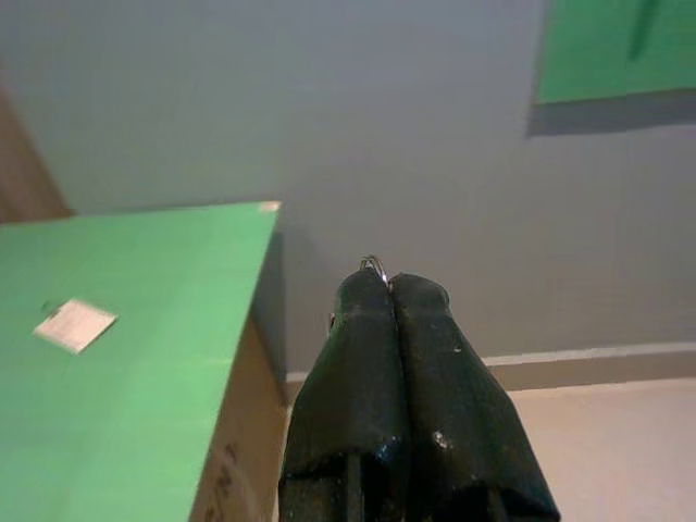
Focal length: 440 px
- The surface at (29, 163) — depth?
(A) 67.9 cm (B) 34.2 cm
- A
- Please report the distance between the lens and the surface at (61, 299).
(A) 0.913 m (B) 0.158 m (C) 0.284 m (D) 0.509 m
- D
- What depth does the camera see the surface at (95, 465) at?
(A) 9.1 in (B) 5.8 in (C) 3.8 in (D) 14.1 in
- D
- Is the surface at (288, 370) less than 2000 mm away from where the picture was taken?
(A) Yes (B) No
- A
